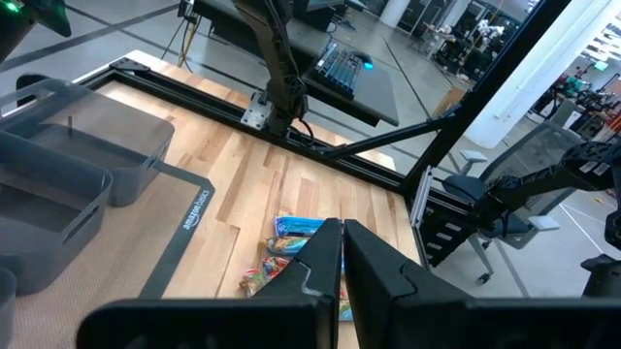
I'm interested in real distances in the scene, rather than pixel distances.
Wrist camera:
Input: The spot at pixel <390, 101> from the spot at pixel <537, 114>, distance? A rough figure will do. Spell it out.
Output: Four hundred eighty-one centimetres
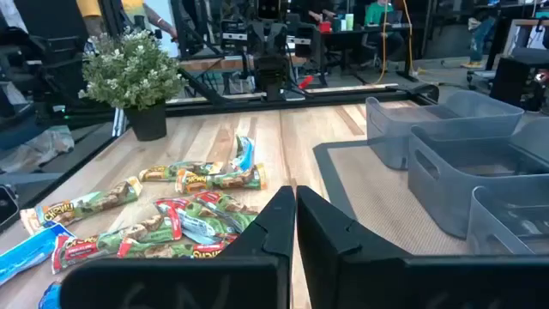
Input: The spot at pixel <38, 89> from the spot at pixel <123, 75>, distance? A rough figure will do. Spell it out.
Output: Thirty-nine centimetres
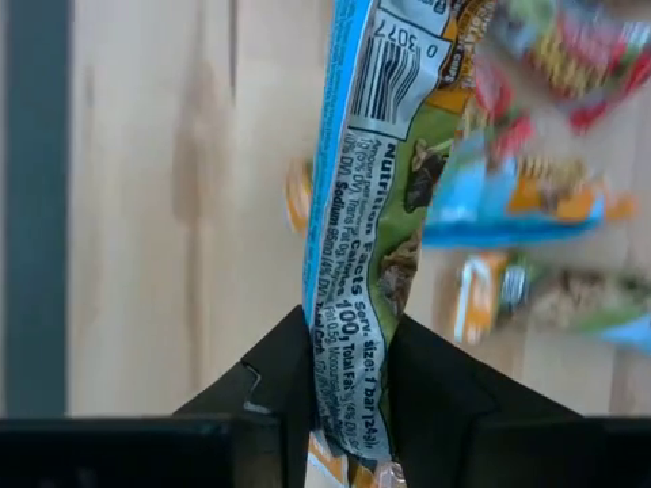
Input: The spot at pixel <114, 239> from the spot at pixel <240, 289>, distance? A rough figure will do. Spell it out.
Output: Five centimetres
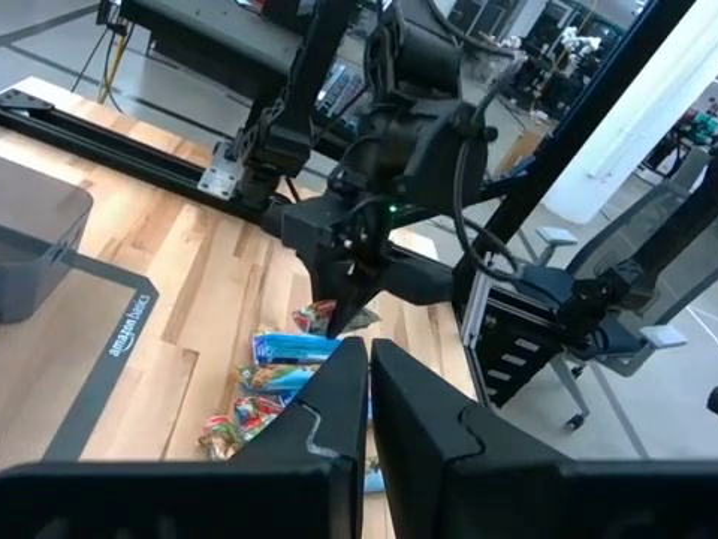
Input: The spot at pixel <29, 105> from the spot at pixel <696, 71>, distance? A rough figure will do. Spell it out.
Output: Four hundred twenty-four centimetres
